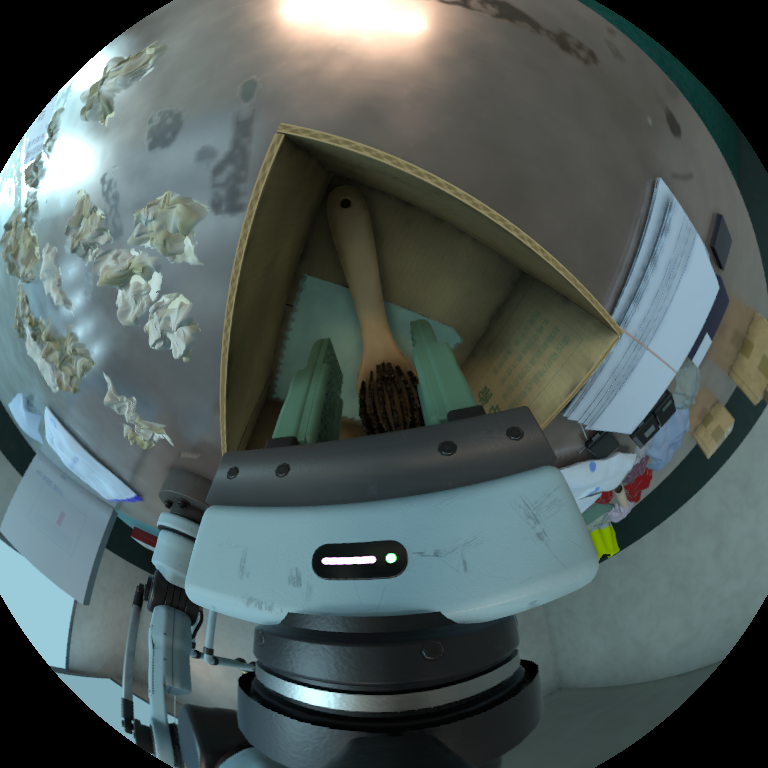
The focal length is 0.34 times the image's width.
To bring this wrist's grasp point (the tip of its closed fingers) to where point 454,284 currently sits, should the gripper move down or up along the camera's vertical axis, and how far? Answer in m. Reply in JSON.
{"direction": "up", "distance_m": 0.054}

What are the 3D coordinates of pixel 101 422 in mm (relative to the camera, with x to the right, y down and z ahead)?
(-493, 67, 266)

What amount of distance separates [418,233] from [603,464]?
476 millimetres

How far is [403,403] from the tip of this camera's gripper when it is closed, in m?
0.07

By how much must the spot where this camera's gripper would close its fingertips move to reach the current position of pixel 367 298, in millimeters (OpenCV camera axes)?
(-5, -37, 16)

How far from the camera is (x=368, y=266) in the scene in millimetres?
156

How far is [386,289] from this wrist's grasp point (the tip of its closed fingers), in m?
0.06

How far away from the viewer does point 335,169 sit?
106mm

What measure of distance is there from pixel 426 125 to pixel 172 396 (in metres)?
0.35

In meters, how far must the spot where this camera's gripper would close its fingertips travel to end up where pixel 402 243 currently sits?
0.08

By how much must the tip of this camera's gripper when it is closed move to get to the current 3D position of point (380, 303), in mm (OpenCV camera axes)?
(3, -34, 20)

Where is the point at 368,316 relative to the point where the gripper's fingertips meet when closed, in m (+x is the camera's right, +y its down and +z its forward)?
(-0.005, -0.026, 0.024)

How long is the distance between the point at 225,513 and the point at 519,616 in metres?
4.30

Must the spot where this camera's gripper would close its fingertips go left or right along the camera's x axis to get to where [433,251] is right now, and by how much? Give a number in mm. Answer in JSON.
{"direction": "right", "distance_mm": 40}

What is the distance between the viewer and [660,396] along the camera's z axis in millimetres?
243

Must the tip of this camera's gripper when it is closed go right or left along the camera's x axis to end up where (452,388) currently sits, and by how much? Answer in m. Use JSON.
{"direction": "right", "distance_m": 0.030}

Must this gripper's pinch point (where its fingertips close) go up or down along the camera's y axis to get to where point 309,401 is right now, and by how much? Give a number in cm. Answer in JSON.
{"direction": "down", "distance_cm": 2.7}

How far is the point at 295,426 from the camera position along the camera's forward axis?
9.1 centimetres

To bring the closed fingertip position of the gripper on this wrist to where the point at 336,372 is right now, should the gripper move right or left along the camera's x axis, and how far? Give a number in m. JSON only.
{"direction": "left", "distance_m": 0.021}

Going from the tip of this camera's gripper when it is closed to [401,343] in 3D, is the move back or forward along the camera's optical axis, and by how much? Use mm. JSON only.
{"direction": "forward", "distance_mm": 58}
